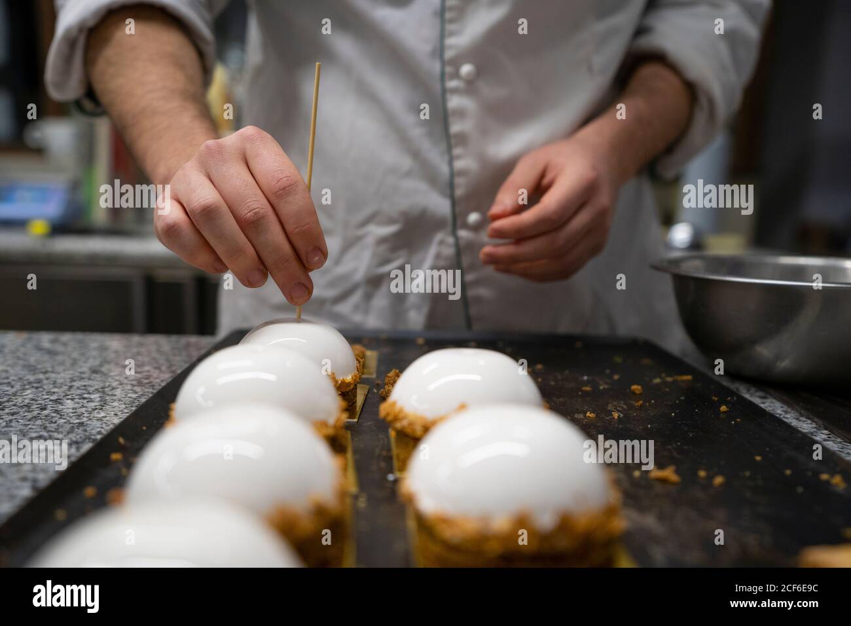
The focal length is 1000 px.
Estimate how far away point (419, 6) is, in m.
0.815
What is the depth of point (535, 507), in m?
0.479
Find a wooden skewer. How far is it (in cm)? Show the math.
Pixel: (313, 141)
Edges: (298, 317), (318, 64)
Apparent size = sqrt((318 - 298)^2 + (317 - 64)^2) = 254 px
Actual size ≈ 17.0 cm
Distance from the camera = focal length * actual size / apparent size = 1000 * 17.0 / 254 = 66.9 cm
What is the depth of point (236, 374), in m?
0.574
